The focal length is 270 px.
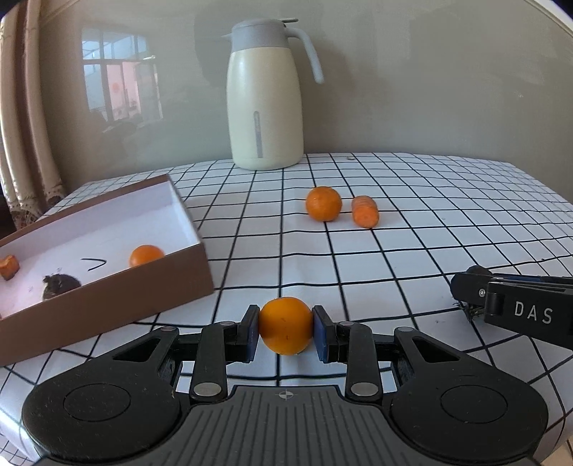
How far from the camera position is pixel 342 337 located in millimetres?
103

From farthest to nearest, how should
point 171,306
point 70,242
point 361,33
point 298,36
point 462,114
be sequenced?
point 462,114
point 361,33
point 298,36
point 70,242
point 171,306

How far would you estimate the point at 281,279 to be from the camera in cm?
21.1

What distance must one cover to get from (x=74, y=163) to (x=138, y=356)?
0.722 meters

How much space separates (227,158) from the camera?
1.763 ft

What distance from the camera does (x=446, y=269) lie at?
20.5 cm

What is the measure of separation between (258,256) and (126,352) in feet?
0.560

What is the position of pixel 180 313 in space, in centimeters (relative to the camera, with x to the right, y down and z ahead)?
(-7.8, 4.9, 18.4)

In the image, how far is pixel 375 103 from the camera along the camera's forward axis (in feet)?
1.554

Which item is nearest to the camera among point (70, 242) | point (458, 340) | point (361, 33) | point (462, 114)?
point (458, 340)

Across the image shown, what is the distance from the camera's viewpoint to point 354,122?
49.8 centimetres

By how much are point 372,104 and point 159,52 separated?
0.466 metres

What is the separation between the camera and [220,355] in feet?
0.257

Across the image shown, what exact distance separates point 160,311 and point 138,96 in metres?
0.520

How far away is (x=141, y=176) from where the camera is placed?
19.27 inches

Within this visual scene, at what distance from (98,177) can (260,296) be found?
616mm

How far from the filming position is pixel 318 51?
0.421 m

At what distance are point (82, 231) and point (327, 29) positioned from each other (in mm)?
553

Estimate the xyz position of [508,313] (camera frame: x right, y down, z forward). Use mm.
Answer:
(98, 29, 85)

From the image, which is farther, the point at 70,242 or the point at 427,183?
the point at 427,183

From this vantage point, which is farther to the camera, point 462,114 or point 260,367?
point 462,114

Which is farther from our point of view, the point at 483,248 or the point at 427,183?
the point at 427,183

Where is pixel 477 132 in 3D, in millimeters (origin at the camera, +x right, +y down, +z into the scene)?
(468, -280, 485)
